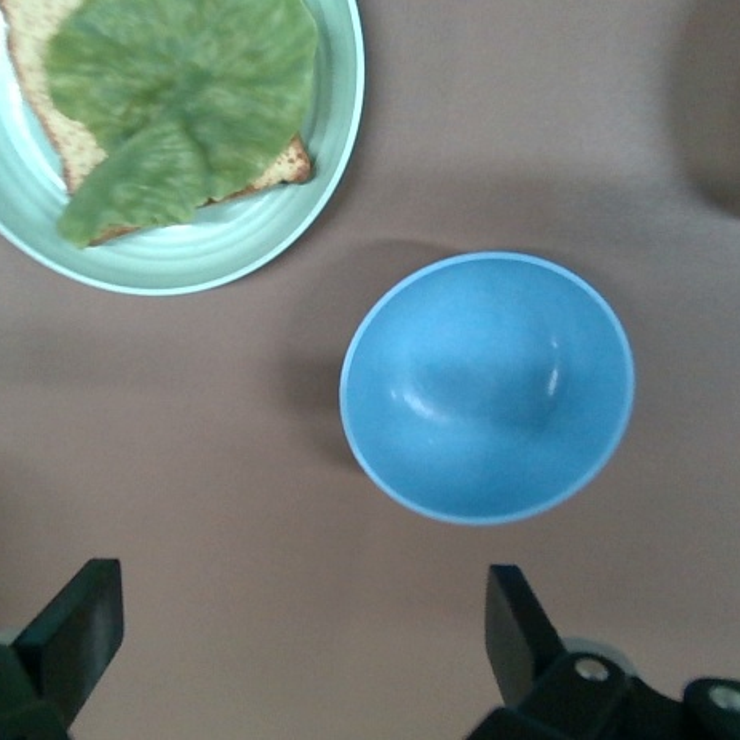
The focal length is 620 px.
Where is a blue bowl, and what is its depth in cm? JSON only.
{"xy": [486, 387], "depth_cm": 33.3}
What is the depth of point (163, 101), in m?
0.271
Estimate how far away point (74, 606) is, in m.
0.126
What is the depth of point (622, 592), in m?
0.386
